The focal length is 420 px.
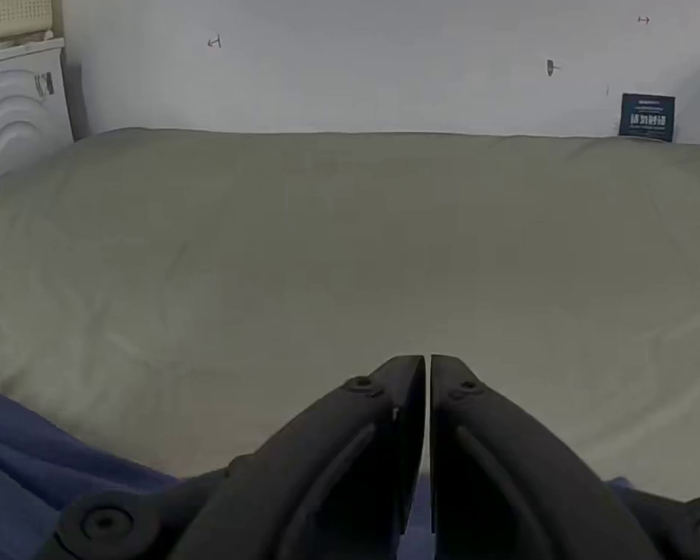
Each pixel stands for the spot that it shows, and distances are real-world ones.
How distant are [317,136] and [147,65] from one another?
0.673 m

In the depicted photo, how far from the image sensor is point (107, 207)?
700 mm

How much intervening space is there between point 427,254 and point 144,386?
0.348m

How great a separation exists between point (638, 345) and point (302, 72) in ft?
3.483

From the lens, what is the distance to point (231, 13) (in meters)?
1.022

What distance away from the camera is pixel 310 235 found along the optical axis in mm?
575

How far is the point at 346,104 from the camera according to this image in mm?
1097

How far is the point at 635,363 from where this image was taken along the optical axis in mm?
321

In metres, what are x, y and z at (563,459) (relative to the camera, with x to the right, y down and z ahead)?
(0.035, 0.034, 0.065)

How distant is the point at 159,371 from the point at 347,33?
97.3 centimetres

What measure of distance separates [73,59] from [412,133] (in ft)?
4.232

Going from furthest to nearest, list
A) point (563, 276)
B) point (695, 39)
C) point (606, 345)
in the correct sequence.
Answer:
point (695, 39) → point (563, 276) → point (606, 345)

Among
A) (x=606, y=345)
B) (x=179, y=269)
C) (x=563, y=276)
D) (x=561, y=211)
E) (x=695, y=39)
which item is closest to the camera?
(x=606, y=345)

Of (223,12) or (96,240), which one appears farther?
(223,12)

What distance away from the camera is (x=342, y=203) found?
2.166 feet

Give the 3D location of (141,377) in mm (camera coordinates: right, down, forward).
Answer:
(-195, 99, 368)

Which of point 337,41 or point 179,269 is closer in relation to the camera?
point 179,269

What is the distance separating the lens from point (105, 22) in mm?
1118

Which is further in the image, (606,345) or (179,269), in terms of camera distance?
(179,269)

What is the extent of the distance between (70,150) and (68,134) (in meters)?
0.233

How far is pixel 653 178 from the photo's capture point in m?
0.638

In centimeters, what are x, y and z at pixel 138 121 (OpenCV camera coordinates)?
(-75.3, -49.6, 128.6)

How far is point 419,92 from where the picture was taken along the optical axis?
103.3cm
